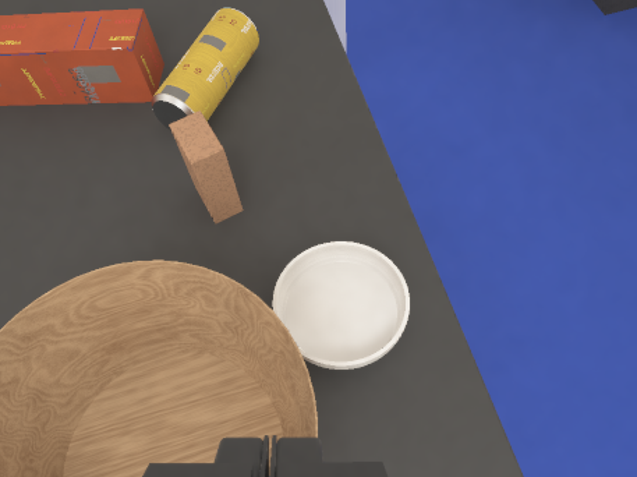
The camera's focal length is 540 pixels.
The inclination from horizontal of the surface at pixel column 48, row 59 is 90°.
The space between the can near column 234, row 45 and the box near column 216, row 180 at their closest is 0.046m.
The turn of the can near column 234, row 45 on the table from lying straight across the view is 66°.
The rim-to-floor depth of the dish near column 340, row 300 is 0.020m.
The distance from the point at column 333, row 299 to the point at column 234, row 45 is 0.278m.
